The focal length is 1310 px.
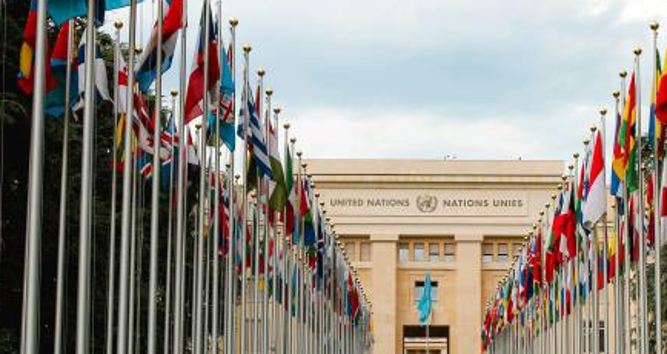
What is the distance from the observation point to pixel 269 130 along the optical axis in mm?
25249

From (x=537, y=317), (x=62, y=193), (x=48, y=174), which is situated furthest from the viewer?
(x=537, y=317)

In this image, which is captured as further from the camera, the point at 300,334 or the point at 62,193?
the point at 300,334

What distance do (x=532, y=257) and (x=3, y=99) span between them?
732 inches

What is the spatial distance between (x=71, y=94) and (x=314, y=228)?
1572cm

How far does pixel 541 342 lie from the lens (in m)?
42.4

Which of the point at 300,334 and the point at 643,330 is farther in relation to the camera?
the point at 300,334

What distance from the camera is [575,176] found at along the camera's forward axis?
28313 millimetres

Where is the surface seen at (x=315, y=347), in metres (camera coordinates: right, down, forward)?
(-0.55, 5.31, 40.84)

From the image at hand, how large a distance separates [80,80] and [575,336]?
18882 mm

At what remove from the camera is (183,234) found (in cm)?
1911

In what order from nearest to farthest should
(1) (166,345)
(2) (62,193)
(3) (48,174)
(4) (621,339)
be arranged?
(2) (62,193)
(1) (166,345)
(4) (621,339)
(3) (48,174)

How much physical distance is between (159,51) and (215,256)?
19.7 ft

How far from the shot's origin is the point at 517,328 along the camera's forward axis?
167 feet

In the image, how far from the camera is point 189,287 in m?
41.9

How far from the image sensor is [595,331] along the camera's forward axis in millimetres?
28745

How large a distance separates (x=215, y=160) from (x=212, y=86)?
1803 millimetres

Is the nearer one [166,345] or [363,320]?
[166,345]

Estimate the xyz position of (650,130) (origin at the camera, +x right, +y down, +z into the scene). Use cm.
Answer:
(537, -80, 2198)

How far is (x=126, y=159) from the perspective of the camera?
644 inches

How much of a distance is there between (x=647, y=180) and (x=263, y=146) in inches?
460

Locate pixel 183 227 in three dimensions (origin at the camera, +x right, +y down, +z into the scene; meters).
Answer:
(-2.20, 0.74, 19.33)

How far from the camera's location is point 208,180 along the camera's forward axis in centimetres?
2303
